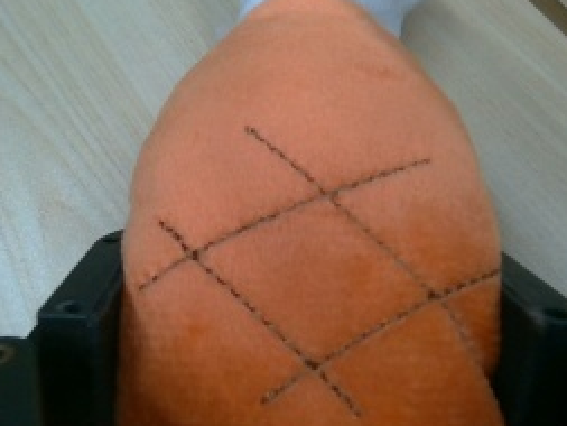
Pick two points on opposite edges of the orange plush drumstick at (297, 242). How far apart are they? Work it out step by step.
Actual size ≈ 5.9 cm
Edges: (124, 242), (498, 242)
Size in the image = 498 - 124 = 374 px
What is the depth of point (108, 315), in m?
0.072
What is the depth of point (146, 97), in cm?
13.8
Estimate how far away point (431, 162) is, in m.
0.074
